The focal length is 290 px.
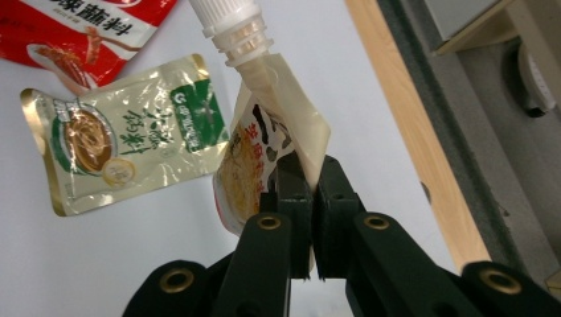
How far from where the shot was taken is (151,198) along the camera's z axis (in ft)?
0.977

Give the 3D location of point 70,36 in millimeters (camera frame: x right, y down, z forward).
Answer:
(-216, -126, 295)

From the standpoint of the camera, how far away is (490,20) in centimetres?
120.0

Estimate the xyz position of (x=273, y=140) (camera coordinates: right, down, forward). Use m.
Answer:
(-0.002, -0.006, 0.106)

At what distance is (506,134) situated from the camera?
4.598 ft

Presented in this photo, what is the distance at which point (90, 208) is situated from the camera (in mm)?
275

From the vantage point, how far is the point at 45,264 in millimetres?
257

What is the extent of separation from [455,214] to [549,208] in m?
1.374

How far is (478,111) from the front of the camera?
138.5 centimetres

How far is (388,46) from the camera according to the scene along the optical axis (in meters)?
0.487

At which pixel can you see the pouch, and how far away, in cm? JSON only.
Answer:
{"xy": [271, 149], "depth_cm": 11.0}

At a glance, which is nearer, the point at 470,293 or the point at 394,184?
the point at 470,293

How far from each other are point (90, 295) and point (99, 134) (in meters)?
0.150

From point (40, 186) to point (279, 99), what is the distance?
0.295 meters

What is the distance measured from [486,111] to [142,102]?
160.6 centimetres

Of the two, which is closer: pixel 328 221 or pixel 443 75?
pixel 328 221

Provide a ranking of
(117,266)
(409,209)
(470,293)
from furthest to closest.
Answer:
(409,209) > (117,266) > (470,293)

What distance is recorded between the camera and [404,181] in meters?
0.399
